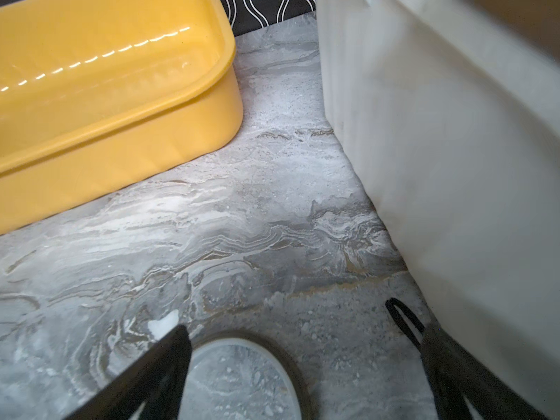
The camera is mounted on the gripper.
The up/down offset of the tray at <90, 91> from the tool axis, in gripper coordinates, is 7.7 centimetres up.
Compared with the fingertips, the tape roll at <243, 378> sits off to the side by 4.0 centimetres left.
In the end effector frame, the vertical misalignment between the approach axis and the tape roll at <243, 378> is 6.2 centimetres down.
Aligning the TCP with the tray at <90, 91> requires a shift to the left.
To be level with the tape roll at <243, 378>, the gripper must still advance 2.0 centimetres.
